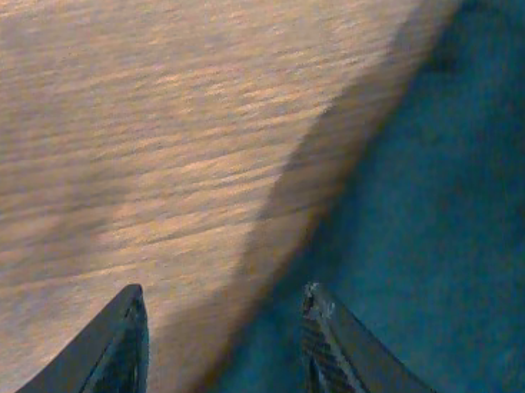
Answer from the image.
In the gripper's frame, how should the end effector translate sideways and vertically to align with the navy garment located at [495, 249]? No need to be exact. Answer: right: 10 cm and down: 3 cm
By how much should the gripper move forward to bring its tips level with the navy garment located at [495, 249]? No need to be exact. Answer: 6 cm
